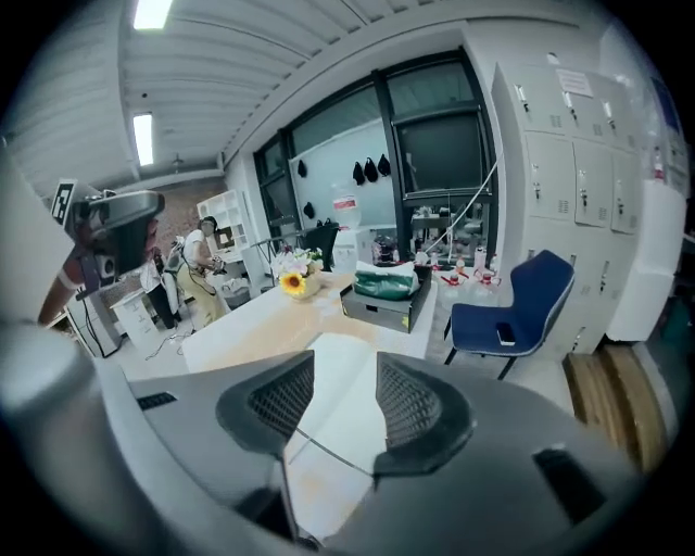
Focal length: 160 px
Which object lies further away from the lens, the spot at pixel (236, 294) or the white page near (345, 405)?
Answer:
spot at pixel (236, 294)
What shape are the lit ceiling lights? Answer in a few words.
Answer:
Long, thin rectangles
In this picture, how far from the camera is the spot at pixel (474, 361) (metres)?
Answer:
0.91
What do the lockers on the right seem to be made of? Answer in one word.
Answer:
Metal
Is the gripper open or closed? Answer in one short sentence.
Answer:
The gripper is open.
